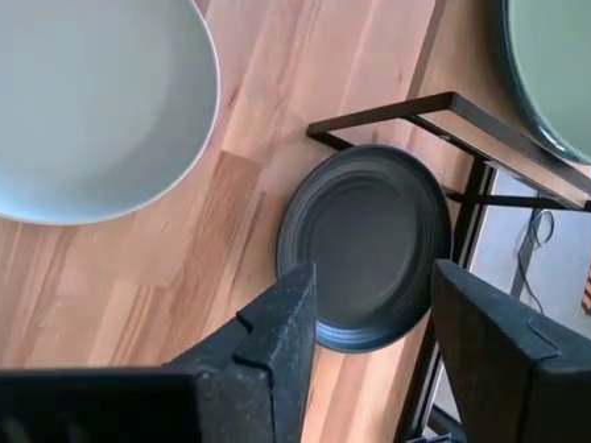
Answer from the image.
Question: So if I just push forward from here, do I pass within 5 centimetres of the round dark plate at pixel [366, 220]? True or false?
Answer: false

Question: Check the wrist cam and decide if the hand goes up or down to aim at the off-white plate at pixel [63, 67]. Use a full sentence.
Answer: In my own camera frame, to point at the off-white plate at pixel [63, 67] I have to go up.

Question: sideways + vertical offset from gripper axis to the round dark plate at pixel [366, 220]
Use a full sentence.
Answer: To center the round dark plate at pixel [366, 220] on the tool axis, the gripper moves 1.7 centimetres to the right and 10.5 centimetres down.

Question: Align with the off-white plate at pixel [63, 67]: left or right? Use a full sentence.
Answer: The off-white plate at pixel [63, 67] lies to the gripper's left.

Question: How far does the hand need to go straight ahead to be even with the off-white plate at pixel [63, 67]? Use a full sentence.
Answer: Moving straight along its axis, the tool tip reaches the level of the off-white plate at pixel [63, 67] after 20.7 centimetres.

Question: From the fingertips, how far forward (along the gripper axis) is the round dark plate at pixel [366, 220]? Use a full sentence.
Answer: The fingertips would draw even with the round dark plate at pixel [366, 220] after a forward move of 29.2 centimetres.

